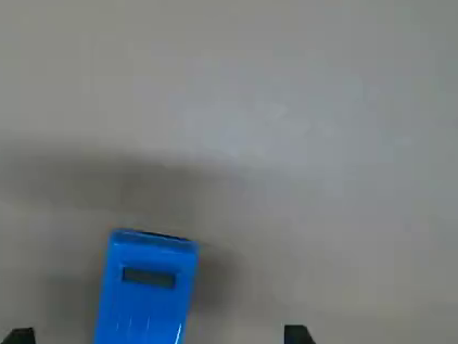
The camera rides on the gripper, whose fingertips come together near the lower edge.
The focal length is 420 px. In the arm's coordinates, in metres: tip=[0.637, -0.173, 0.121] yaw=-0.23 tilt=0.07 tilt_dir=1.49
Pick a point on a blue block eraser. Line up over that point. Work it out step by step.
Blue block eraser: at (150, 267)
Going straight down, the gripper lands at: (174, 272)
Offset right in the picture ≈ -0.013 m
Offset up in the picture ≈ 0.003 m
Picture right, in the arm's axes = (cos(yaw), sin(yaw)) = (cos(-0.23), sin(-0.23)) = (0.974, -0.228)
Picture up, in the arm's axes = (-sin(yaw), cos(yaw)) = (0.228, 0.974)
Move = offset right × picture right + offset up × picture up = -0.013 × (0.974, -0.228) + 0.003 × (0.228, 0.974) = (-0.012, 0.006) m
Goal = tip + move = (0.637, -0.173) + (-0.012, 0.006) = (0.625, -0.167) m
Length of the move = √((-0.012)² + 0.006²) = 0.013 m
Lined up to begin with (within 0.02 m)? 0.013 < 0.02, so yes
